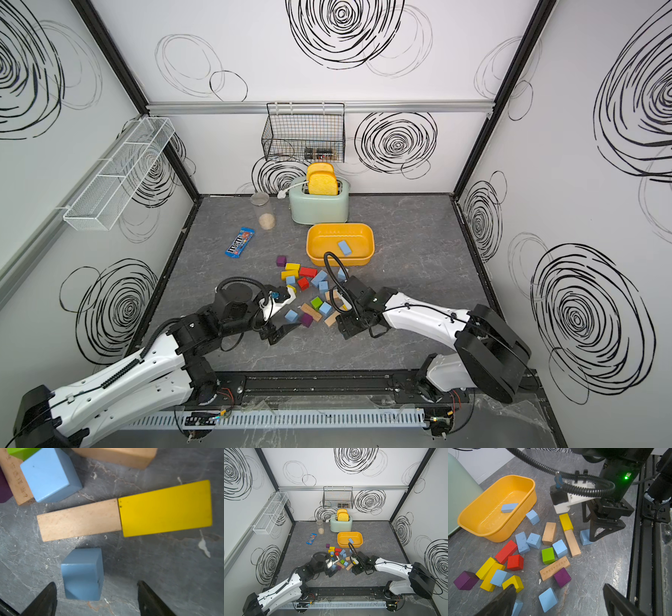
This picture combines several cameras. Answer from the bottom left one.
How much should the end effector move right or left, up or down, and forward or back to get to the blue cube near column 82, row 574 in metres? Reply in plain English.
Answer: The three-part move needed to put the fingertips on the blue cube near column 82, row 574 is 0.012 m to the left, 0.013 m up and 0.001 m forward.
